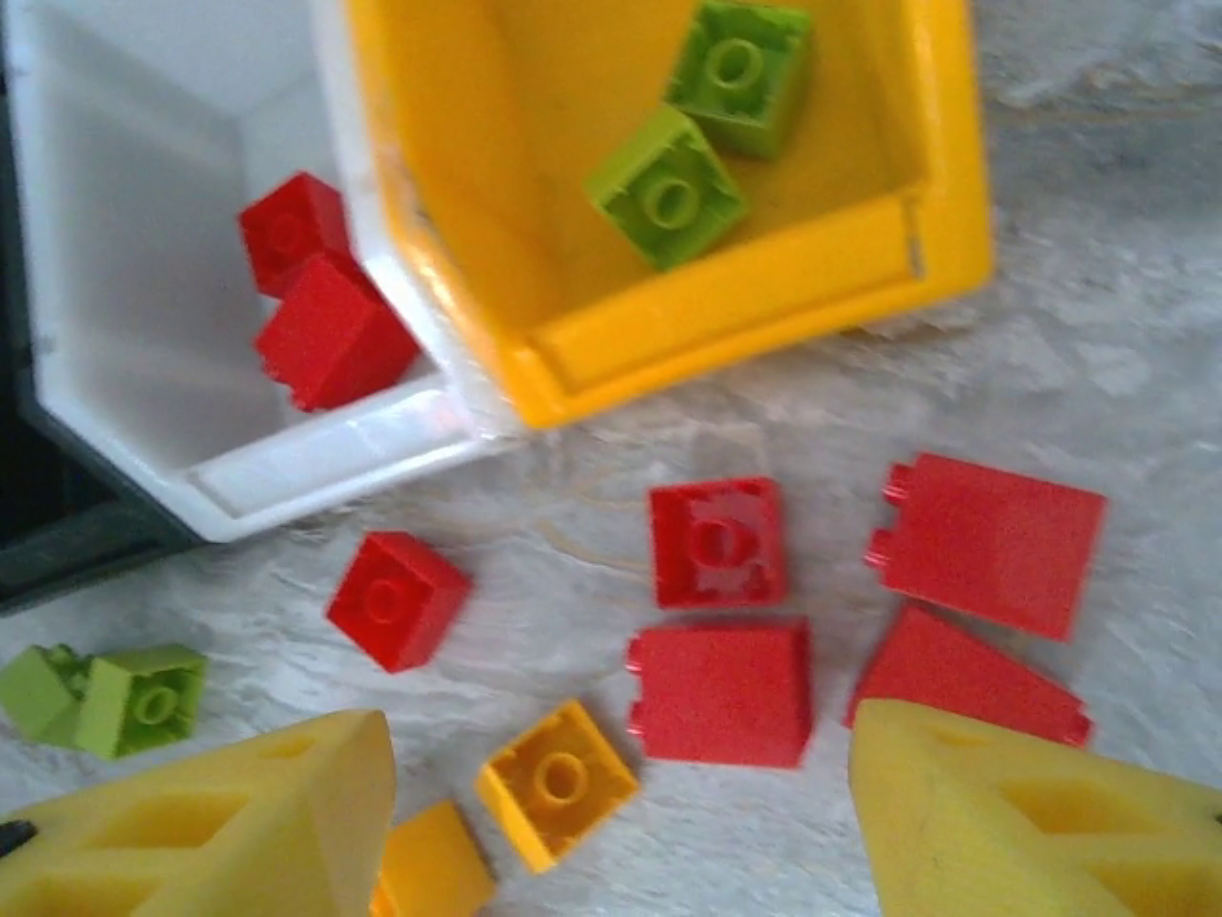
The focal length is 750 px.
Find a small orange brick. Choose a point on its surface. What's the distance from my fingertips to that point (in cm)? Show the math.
Where the fingertips would meet: pixel (622, 741), depth ≈ 9.3 cm
Small orange brick: pixel (558, 780), depth ≈ 20.6 cm
Ahead = object depth - fingertip depth = 20.6 - 9.3 = 11.3 cm
Right of the fingertips ≈ -1.6 cm
Down from the fingertips ≈ 5.3 cm
Distance = sqrt(ahead^2 + right^2 + down^2) = sqrt(11.3^2 + (-1.6)^2 + 5.3^2) = 12.6 cm
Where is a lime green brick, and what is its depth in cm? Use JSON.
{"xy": [125, 698], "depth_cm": 25.1}
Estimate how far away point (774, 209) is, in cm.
21.1
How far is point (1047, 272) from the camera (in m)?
0.187
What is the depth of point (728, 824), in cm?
20.4
